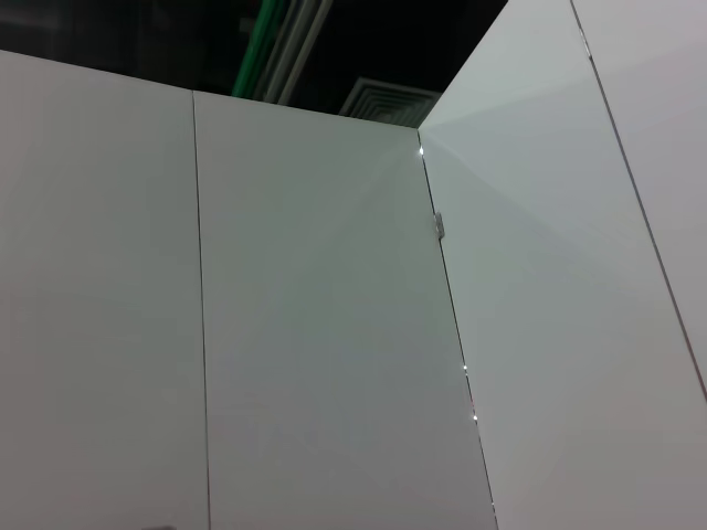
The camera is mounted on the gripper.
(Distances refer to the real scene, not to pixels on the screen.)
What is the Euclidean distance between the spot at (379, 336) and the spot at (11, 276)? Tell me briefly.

Looks like 18.7in.

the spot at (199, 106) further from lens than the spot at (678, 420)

yep

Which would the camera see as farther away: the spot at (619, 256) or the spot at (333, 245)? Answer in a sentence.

I'd go with the spot at (333, 245).

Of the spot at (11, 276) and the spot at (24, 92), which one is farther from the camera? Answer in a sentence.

The spot at (24, 92) is more distant.

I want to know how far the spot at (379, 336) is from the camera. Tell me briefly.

38.0in from the camera.

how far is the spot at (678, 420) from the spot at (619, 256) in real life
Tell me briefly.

Just about 7.0in.

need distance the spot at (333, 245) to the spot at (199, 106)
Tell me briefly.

About 11.6in apart.

